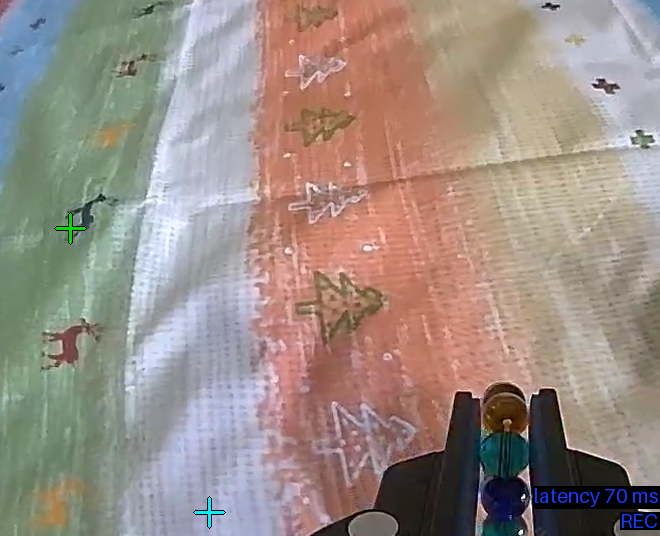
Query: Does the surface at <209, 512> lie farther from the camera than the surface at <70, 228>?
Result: no
